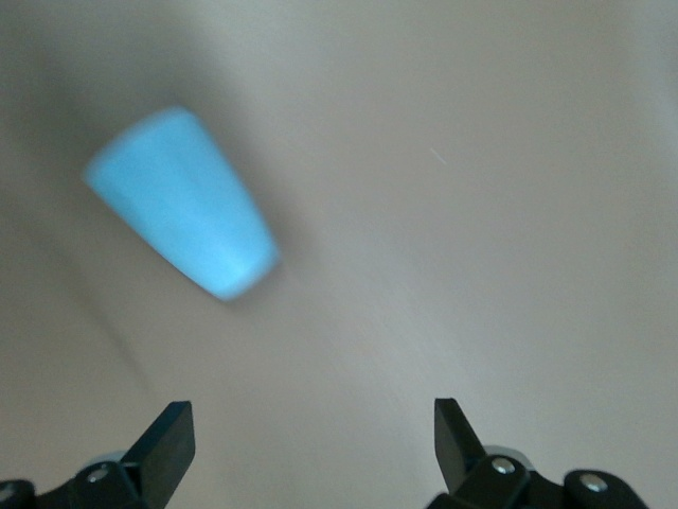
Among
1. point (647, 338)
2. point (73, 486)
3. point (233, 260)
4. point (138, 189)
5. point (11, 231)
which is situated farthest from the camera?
point (647, 338)

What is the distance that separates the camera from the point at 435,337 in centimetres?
32.7

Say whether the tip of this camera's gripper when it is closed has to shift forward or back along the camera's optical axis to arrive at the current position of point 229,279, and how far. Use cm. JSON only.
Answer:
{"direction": "forward", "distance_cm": 10.0}

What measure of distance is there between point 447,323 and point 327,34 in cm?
23.5

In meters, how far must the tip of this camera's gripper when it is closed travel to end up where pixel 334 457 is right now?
0.194

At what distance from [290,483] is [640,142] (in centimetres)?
39.3

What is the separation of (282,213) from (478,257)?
0.156m

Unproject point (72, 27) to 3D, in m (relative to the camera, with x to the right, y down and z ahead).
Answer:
(-0.187, -0.159, 0.282)

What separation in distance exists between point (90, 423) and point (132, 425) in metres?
0.030

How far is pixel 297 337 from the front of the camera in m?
0.313

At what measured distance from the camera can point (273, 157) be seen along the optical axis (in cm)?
29.8

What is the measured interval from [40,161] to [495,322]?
1.180 ft

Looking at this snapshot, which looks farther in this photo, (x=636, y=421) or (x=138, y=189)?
(x=636, y=421)

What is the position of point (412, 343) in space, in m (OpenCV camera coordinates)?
(0.056, 0.069, 0.325)

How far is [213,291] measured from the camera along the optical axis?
0.894 feet

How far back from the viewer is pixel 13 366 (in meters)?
0.292

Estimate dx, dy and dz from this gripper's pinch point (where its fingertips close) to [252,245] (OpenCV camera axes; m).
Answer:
(-0.046, -0.067, 0.100)

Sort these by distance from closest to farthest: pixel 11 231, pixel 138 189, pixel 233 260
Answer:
pixel 138 189 < pixel 233 260 < pixel 11 231

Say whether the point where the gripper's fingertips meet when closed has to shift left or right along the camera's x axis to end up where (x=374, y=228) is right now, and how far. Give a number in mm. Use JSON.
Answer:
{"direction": "right", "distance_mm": 36}

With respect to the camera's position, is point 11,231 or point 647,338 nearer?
point 11,231

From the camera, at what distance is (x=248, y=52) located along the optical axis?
28.9cm

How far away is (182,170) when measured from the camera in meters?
0.229

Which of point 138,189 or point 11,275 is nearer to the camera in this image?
point 138,189

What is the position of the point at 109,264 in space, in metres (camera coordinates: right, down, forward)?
(-0.165, 0.006, 0.290)

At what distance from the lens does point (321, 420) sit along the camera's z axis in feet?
1.061

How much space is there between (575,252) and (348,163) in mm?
200

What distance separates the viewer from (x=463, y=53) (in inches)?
11.93
